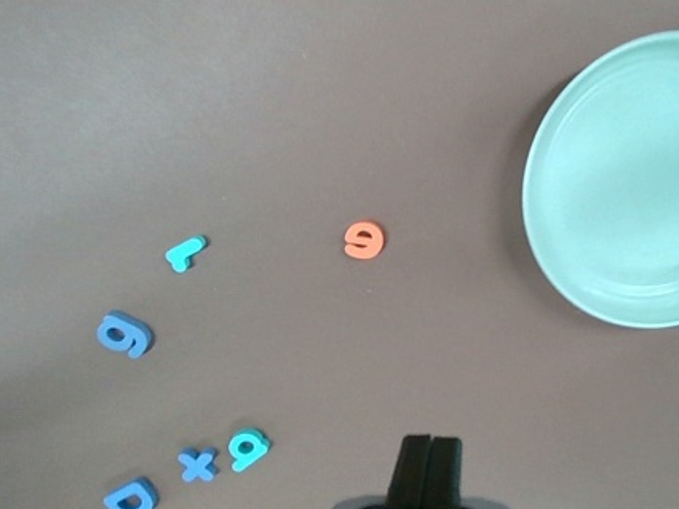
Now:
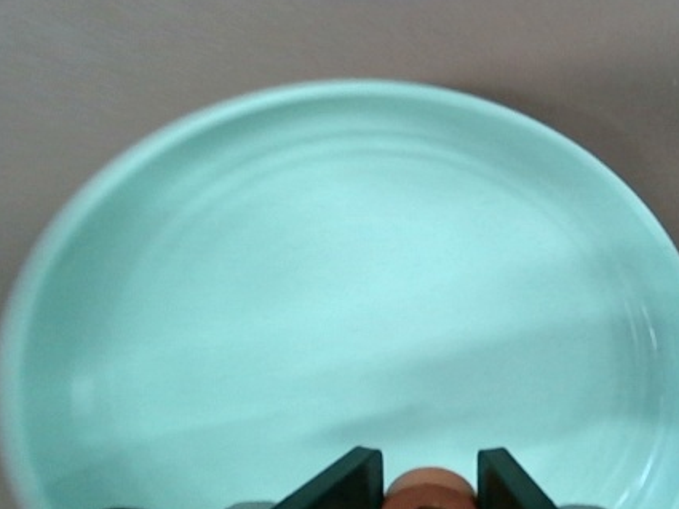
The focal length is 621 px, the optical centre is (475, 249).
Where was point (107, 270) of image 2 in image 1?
[551, 137]
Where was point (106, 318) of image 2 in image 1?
[548, 160]
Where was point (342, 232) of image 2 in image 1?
[639, 103]
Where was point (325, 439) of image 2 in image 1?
[638, 205]
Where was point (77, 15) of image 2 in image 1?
[524, 33]
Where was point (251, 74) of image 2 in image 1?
[593, 43]
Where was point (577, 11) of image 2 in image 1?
out of view
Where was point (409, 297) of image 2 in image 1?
[669, 128]
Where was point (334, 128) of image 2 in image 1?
[637, 57]
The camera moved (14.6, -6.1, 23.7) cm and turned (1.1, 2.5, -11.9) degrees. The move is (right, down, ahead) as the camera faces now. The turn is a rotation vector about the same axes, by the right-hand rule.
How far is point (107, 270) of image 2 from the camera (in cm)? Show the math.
In image 1: (551, 137)
Lens distortion: small
Corrected for the turn = (551, 137) rotated by (-1.1, -2.5, 11.9) degrees = (544, 165)
Disparity in x = 544 − 107 = 437 px
Pixels from centre = 544 − 475 = 69 px
Depth = (focal length × move right − pixels from centre × move ahead) ÷ disparity = (621 × 14.6 − 69 × 23.7) ÷ 437 = (9066.6 − 1635.3) ÷ 437 = 7431.3 ÷ 437 = 17.0 cm
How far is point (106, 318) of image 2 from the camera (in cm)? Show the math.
In image 1: (548, 160)
Lens distortion: small
Corrected for the turn = (548, 160) rotated by (-1.1, -2.5, 11.9) degrees = (536, 186)
Disparity in x = 536 − 106 = 430 px
Pixels from centre = 536 − 475 = 61 px
Depth = (focal length × move right − pixels from centre × move ahead) ÷ disparity = (621 × 14.6 − 61 × 23.7) ÷ 430 = (9066.6 − 1445.7) ÷ 430 = 7620.9 ÷ 430 = 17.7 cm
